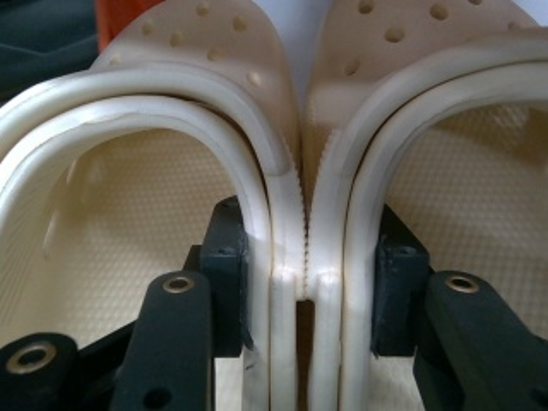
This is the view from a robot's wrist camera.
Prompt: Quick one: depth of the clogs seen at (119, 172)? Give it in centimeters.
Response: ~16.3 centimeters

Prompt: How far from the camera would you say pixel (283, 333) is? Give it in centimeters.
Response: ~8.0 centimeters

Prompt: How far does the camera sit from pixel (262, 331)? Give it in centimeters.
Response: ~8.0 centimeters

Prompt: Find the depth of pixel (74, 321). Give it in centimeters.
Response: ~13.8 centimeters

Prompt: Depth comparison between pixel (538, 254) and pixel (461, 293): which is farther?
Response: pixel (538, 254)

